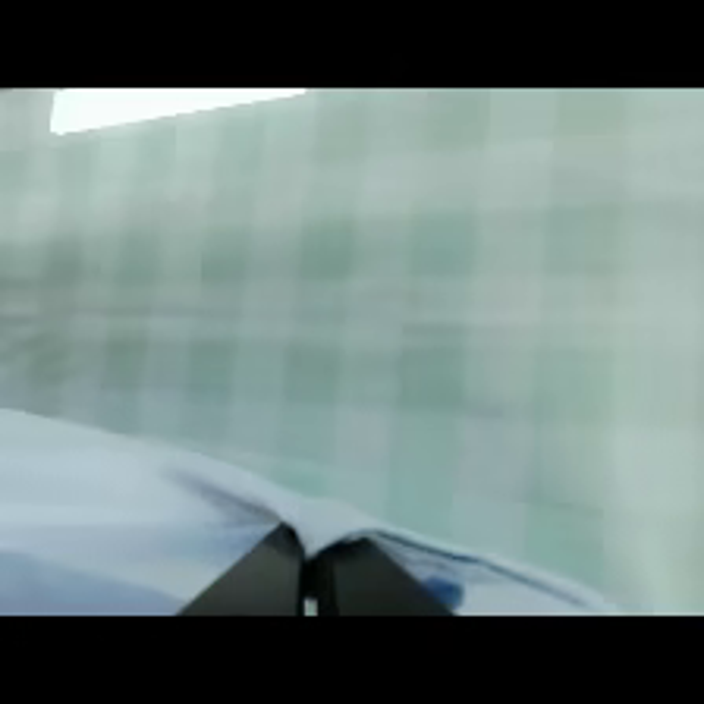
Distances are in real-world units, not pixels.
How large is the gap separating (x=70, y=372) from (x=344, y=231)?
0.812ft

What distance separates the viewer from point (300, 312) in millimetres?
469

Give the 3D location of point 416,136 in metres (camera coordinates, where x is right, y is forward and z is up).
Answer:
(0.069, 0.452, 0.160)

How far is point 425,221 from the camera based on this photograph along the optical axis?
17.27 inches

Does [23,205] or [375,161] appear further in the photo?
[23,205]

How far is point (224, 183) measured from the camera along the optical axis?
1.701 ft

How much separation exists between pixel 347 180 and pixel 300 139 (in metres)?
0.051

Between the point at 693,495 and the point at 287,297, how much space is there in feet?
0.860

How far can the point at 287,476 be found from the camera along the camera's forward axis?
448mm

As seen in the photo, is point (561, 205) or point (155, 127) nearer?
point (561, 205)

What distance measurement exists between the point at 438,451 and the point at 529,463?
5.0 cm

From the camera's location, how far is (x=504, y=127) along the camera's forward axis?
1.396 feet

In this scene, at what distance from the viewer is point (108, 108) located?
1.933 ft

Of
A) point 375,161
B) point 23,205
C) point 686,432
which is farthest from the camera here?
point 23,205

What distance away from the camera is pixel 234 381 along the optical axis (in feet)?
1.588

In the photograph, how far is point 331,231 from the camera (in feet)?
1.539

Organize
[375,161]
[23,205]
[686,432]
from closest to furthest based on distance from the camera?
[686,432], [375,161], [23,205]

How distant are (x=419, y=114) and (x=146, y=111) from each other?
0.762 ft

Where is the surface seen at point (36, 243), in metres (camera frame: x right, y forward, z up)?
(-0.228, 0.610, 0.125)

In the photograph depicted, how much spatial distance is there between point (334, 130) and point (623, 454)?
0.909 ft

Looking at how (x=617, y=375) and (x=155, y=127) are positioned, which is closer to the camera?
(x=617, y=375)

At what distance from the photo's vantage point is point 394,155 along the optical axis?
1.502 feet

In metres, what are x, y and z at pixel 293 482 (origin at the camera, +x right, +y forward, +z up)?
(-0.007, 0.446, -0.057)
